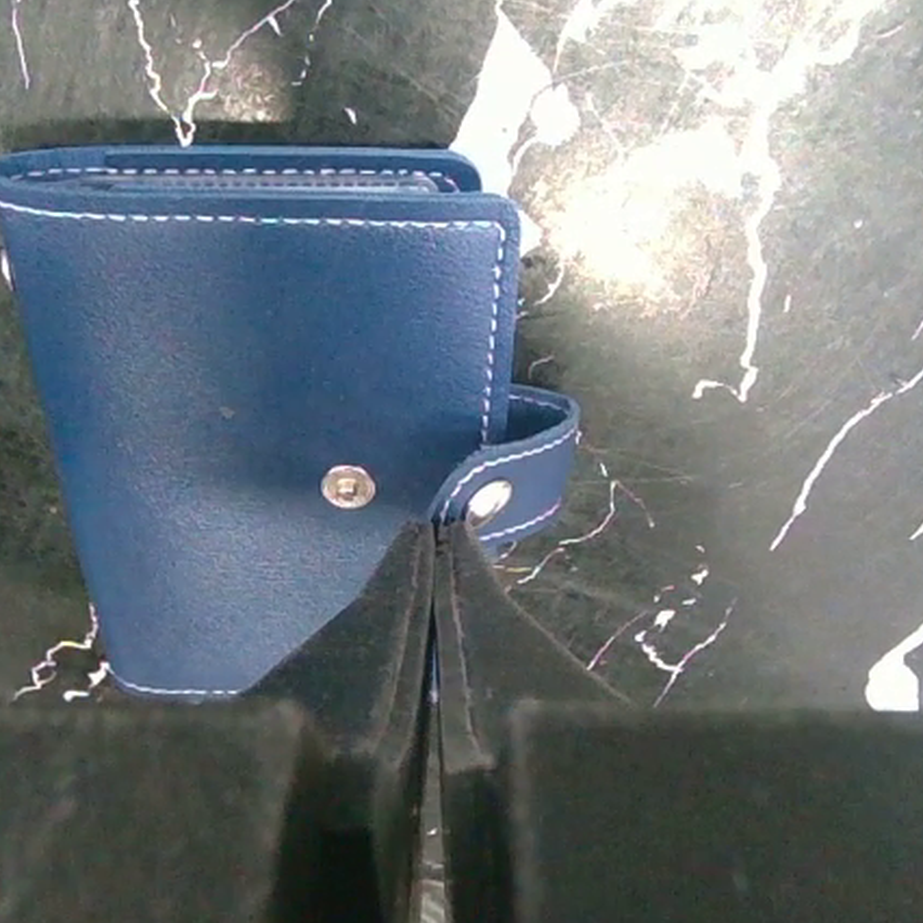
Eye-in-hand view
Input: In this photo, which way must the metal stud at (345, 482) travel vertically to reach the navy card holder at (269, 291): up or down?
Output: up
Input: Does shifting the gripper rightward move it toward the navy card holder at (269, 291)?
Output: no
